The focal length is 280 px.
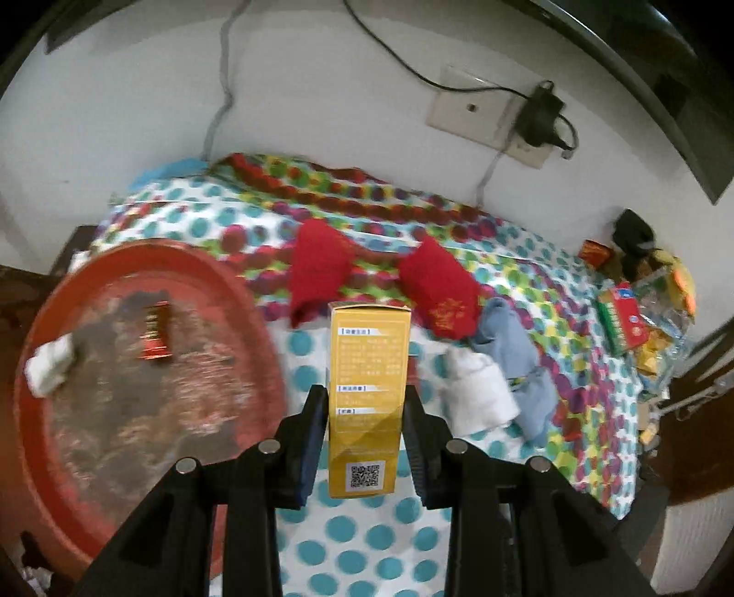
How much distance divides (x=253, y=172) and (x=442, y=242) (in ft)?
0.88

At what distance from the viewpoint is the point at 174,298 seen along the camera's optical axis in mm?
237

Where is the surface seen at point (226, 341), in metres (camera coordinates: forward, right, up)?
(0.230, -0.120, -0.022)

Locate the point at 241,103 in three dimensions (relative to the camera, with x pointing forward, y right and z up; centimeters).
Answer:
(25.6, -15.3, 27.0)

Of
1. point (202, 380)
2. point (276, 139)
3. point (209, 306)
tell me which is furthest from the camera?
point (276, 139)

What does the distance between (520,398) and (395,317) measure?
19.4cm

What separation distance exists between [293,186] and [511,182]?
306 millimetres

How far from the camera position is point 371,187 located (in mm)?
350

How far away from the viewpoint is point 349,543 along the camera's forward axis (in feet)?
0.56

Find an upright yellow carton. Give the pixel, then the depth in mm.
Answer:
(369,367), 105 mm

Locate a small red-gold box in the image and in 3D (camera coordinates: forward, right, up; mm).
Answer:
(155,335), at (200, -182, -16)

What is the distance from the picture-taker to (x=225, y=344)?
229 mm

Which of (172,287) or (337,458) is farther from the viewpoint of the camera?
(172,287)

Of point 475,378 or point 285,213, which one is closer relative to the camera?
point 475,378

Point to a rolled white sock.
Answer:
(47, 367)

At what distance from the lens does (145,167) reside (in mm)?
320

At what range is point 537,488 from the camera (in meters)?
0.05

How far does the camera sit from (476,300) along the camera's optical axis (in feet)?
0.83

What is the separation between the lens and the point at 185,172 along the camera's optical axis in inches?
11.27

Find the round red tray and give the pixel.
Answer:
(27, 413)

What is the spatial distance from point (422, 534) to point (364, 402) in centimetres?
17.6
